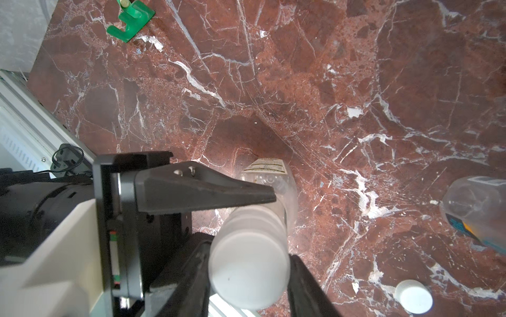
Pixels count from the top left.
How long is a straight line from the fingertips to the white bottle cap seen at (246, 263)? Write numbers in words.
fourteen millimetres
